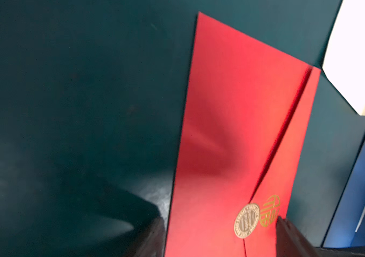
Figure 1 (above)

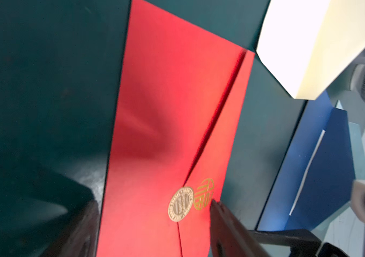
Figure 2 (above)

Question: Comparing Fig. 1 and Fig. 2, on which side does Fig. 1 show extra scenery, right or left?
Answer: Left

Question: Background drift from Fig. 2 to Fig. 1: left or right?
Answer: Right

